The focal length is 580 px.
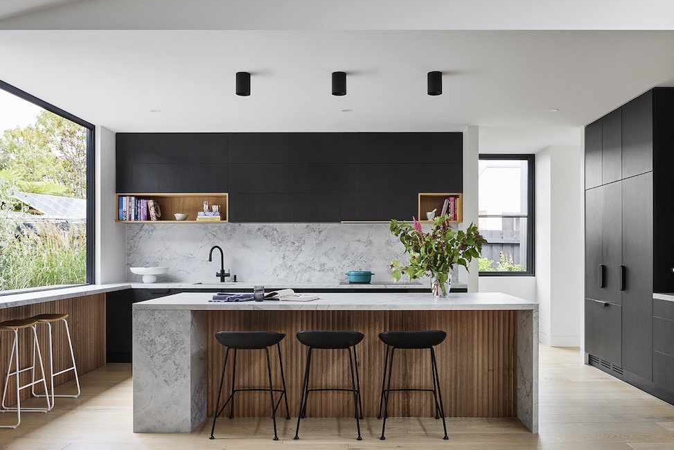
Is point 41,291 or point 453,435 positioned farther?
point 41,291

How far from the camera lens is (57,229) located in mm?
5410

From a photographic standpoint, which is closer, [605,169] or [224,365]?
[224,365]

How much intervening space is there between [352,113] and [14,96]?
2.95 metres

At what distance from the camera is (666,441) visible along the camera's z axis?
375 centimetres

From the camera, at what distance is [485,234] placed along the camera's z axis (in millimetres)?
8033

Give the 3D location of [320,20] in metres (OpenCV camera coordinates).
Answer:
(-0.10, -1.25, 3.58)

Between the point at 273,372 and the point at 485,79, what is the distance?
2740 mm

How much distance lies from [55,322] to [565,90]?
16.2 ft

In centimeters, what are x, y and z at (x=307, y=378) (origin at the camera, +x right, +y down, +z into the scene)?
(-20, 103, 390)

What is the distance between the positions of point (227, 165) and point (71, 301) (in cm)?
217

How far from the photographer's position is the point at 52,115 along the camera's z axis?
5425 mm

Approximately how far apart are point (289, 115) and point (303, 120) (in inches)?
10.0

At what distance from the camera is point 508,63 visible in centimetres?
419

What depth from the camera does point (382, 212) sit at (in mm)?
6537

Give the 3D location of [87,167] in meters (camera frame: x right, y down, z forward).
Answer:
(-2.66, -0.61, 6.18)

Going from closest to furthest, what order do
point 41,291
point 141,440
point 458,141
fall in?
point 141,440, point 41,291, point 458,141

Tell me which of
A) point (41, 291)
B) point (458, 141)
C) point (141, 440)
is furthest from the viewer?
point (458, 141)

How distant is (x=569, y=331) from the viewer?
293 inches

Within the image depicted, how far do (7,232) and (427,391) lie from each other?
3.47 metres

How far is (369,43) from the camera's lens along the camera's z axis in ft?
12.5

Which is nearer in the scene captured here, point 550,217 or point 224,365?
point 224,365

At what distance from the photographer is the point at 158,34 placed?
3.64 m
